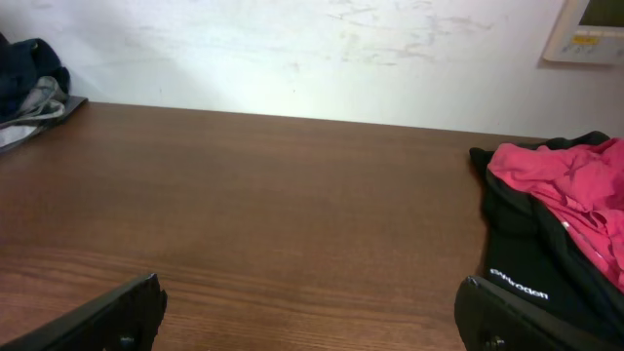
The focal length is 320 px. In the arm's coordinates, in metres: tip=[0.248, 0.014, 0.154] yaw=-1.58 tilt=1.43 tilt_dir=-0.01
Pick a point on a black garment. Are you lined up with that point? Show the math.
Black garment: pixel (536, 267)
Spot straight below the gripper: below the image
Offset right in the image ≈ 0.237 m
Offset up in the image ≈ 0.159 m
Image right, in the arm's axes = (cos(yaw), sin(yaw)) = (cos(-1.58), sin(-1.58)) = (-0.009, -1.000)
Image up, in the arm's axes = (-sin(yaw), cos(yaw)) = (1.000, -0.009)
Move = offset right × image right + offset up × image up = 0.237 × (-0.009, -1.000) + 0.159 × (1.000, -0.009) = (0.157, -0.238) m
Goal = tip + move = (0.248, 0.014) + (0.157, -0.238) = (0.405, -0.224) m
Length of the move = √(0.157² + (-0.238)²) = 0.285 m
Lined up (within 0.02 m)? 0.285 ≥ 0.02, so no
